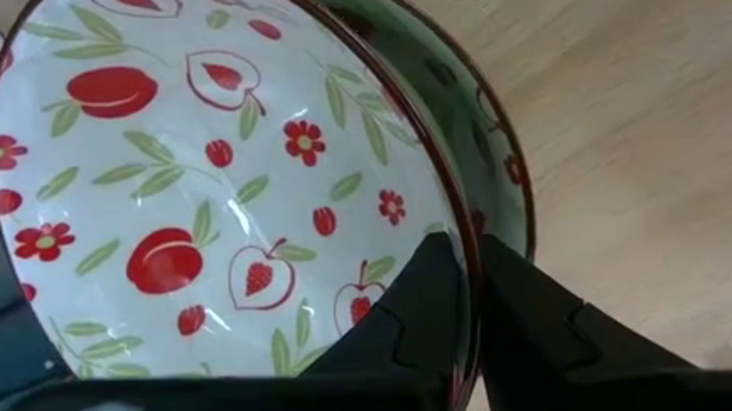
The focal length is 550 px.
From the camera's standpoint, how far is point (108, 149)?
0.156 meters

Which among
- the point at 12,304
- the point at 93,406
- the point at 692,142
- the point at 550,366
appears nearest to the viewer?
the point at 93,406

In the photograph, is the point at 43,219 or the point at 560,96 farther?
the point at 560,96

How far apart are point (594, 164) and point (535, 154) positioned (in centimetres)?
3.3

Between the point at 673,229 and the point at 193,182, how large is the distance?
25.0cm

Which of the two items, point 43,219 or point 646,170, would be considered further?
point 646,170

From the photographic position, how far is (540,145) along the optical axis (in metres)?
0.299

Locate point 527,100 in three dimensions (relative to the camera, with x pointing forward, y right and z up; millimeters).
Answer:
(294, 90, 59)

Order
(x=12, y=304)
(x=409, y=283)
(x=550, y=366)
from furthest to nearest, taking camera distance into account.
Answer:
1. (x=12, y=304)
2. (x=409, y=283)
3. (x=550, y=366)

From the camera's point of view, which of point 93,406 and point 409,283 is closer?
point 93,406

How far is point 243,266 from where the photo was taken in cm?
15.7

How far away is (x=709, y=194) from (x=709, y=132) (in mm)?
33

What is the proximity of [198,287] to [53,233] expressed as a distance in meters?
0.042

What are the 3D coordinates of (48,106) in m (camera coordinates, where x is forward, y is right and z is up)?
(0.151, -0.083, 0.026)

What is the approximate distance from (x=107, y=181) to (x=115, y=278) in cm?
2.7

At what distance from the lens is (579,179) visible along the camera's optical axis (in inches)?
11.66

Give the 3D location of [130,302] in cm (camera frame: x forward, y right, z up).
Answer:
(15.9, -6.4, -2.6)

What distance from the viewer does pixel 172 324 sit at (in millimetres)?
158

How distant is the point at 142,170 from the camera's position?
158 millimetres

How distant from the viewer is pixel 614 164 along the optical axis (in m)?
0.285

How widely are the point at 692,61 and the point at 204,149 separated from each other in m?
0.236

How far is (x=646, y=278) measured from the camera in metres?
0.298

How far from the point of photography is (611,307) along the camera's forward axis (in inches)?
12.29
